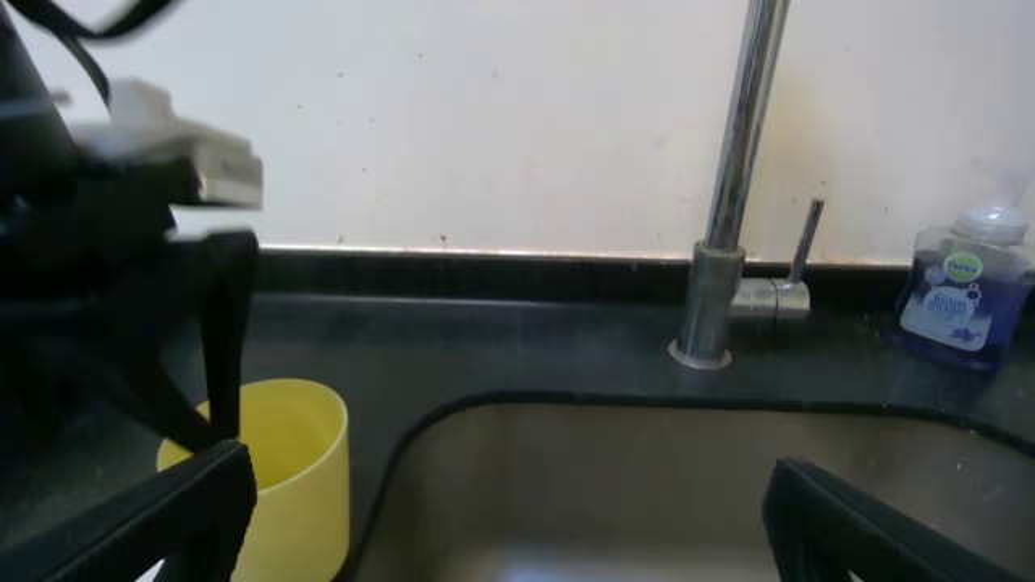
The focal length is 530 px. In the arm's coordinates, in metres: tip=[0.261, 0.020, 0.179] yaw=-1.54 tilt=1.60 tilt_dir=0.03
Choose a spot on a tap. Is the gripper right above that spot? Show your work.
Tap: pixel (739, 178)
Where the gripper would land: below the picture
Gap right in the picture ≈ 0.146 m
Gap up in the picture ≈ 0.285 m
Picture right, in the arm's axes = (cos(yaw), sin(yaw)) = (cos(-1.54), sin(-1.54)) = (0.031, -1.000)
Picture up, in the arm's axes = (-sin(yaw), cos(yaw)) = (1.000, 0.031)
Move = gap right × picture right + gap up × picture up = 0.146 × (0.031, -1.000) + 0.285 × (1.000, 0.031) = (0.290, -0.137) m
Target = tip + move = (0.261, 0.020) + (0.290, -0.137) = (0.551, -0.117) m
Distance to move = √(0.290² + (-0.137)²) = 0.321 m
Lined up (within 0.02 m)? 0.321 ≥ 0.02, so no
